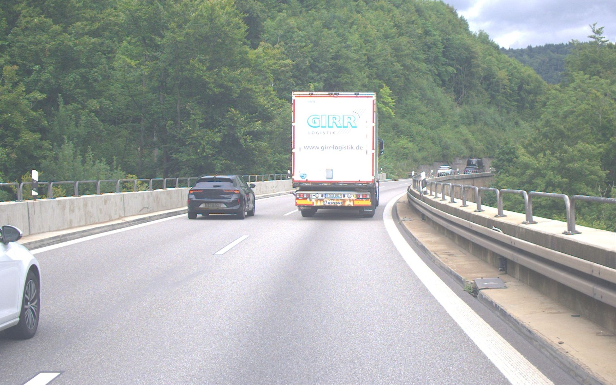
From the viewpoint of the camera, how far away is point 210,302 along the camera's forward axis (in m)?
12.8

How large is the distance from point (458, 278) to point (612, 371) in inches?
312

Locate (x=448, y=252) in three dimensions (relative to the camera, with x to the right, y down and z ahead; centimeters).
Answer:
(250, 112, 1940)

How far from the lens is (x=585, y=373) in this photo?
7961 mm

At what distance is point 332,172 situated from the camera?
108ft

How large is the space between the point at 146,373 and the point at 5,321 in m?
1.32

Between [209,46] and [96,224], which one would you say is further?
[209,46]

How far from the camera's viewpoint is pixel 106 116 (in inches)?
2427

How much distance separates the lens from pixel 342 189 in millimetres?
36588

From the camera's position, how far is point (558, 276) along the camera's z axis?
10.9 meters

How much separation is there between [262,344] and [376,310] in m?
2.88

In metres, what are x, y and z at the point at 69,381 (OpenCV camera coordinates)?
(-1.72, 1.39, 7.99)

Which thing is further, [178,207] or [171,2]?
[171,2]

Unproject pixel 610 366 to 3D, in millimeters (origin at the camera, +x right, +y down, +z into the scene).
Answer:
(2228, 1292, 8040)

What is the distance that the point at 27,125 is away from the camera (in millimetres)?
57514

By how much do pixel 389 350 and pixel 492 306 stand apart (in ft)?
10.9

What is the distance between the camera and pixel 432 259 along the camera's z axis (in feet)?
63.2

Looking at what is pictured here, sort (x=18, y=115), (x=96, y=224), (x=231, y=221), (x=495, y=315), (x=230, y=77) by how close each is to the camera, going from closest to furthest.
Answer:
(x=495, y=315) → (x=96, y=224) → (x=231, y=221) → (x=18, y=115) → (x=230, y=77)

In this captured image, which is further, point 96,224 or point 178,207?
point 178,207

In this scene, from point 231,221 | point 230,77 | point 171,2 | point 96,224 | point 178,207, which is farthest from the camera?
point 171,2

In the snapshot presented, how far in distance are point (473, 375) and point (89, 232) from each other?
17852 millimetres

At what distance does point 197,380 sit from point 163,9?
7008 cm

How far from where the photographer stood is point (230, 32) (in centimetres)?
7234
